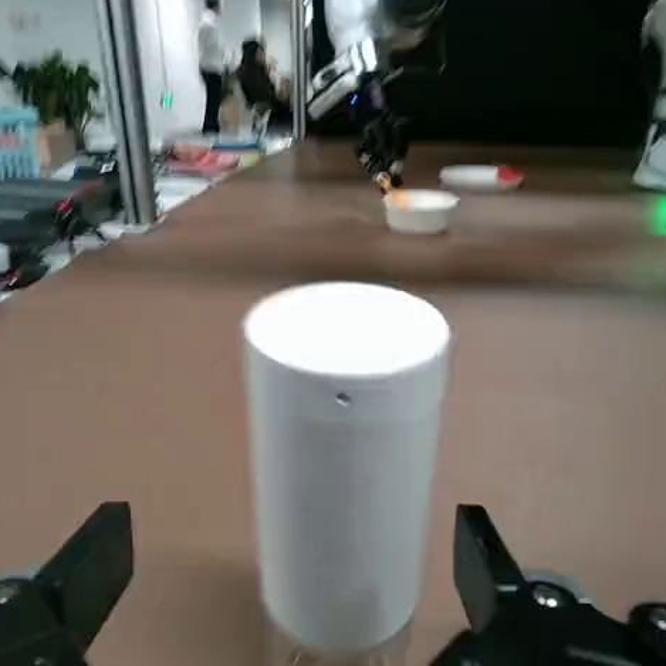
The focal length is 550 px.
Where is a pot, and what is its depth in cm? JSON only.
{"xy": [345, 455], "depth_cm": 16.3}
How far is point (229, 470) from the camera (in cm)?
37.1
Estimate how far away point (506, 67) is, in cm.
172.7
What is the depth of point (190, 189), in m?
1.193
